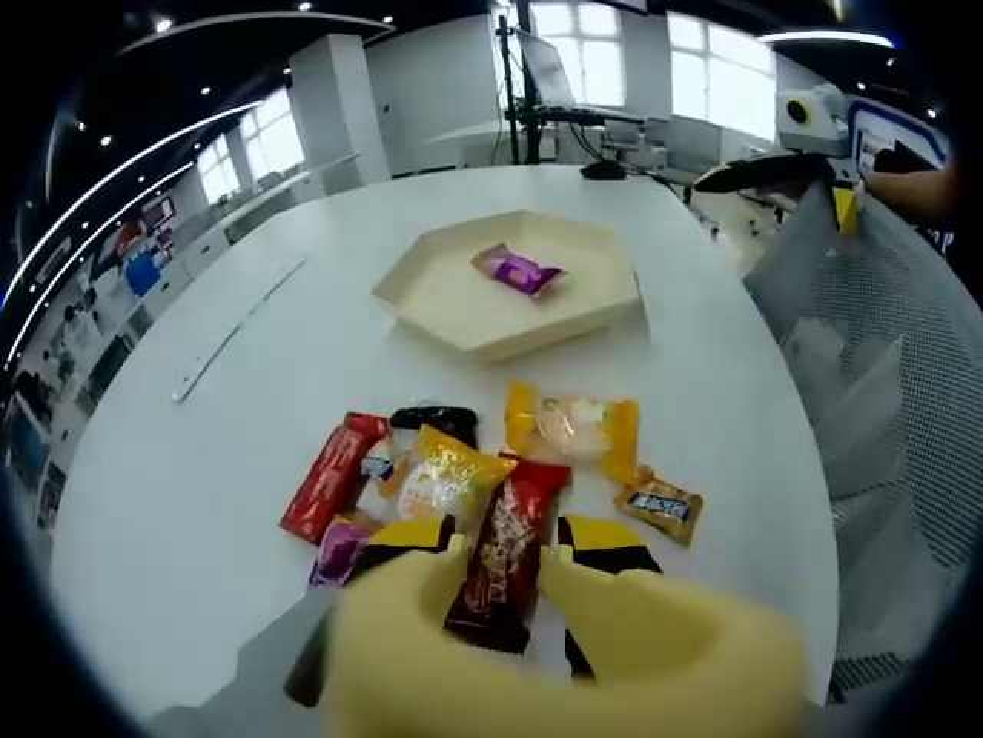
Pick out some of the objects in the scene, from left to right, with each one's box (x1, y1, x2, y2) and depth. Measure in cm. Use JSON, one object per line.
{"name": "red candy bar", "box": [280, 414, 387, 544], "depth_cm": 14.6}
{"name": "purple candy", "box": [309, 517, 372, 589], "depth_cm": 11.4}
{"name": "beige octagonal tray", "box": [373, 211, 640, 363], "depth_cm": 27.4}
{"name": "black candy packet", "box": [389, 406, 478, 450], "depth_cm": 17.1}
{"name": "yellow snack packet", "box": [398, 424, 518, 530], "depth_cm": 13.4}
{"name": "dark red snack packet", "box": [445, 454, 571, 653], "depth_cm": 10.1}
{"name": "purple candy", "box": [472, 243, 565, 298], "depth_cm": 24.7}
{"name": "yellow snack packet", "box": [505, 381, 639, 484], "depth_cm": 15.5}
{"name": "black computer mouse", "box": [581, 160, 627, 180], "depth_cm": 50.8}
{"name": "yellow snack packet", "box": [614, 466, 703, 546], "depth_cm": 12.3}
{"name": "computer monitor", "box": [665, 115, 722, 174], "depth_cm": 175.9}

